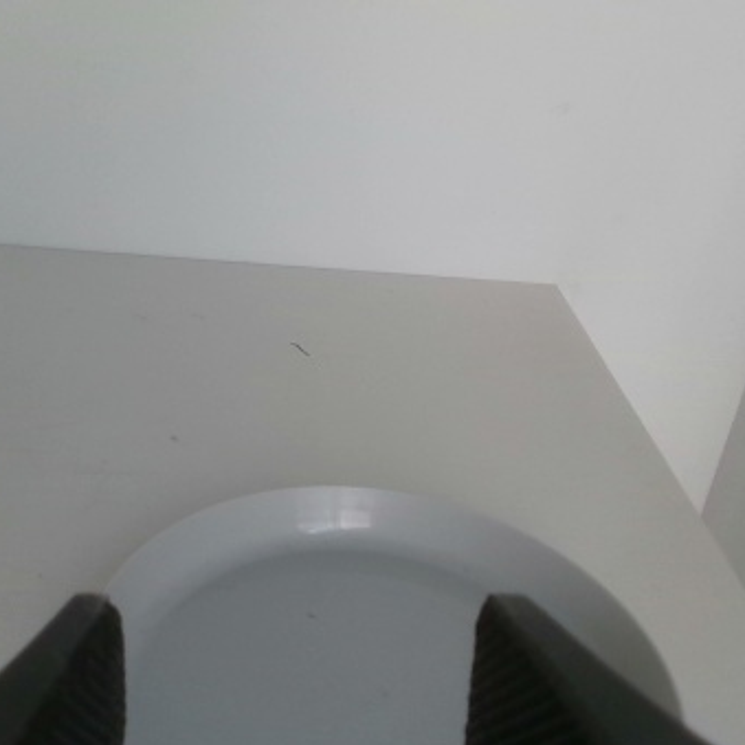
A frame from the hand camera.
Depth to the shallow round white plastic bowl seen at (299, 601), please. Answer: The depth is 35.9cm.
